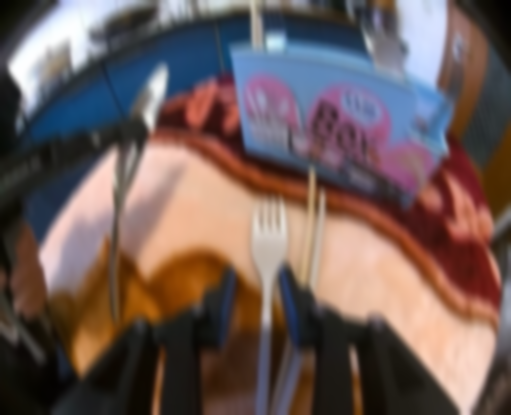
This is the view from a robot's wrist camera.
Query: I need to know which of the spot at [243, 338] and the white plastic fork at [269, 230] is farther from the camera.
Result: the white plastic fork at [269, 230]
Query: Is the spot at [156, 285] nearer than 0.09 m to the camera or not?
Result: no
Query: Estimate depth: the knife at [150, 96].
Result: 0.107 m
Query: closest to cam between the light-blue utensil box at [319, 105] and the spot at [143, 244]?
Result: the light-blue utensil box at [319, 105]
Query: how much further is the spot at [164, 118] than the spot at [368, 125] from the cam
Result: 0.152 m
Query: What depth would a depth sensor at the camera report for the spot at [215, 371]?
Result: 0.092 m
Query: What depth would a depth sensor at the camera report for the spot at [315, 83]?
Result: 0.103 m
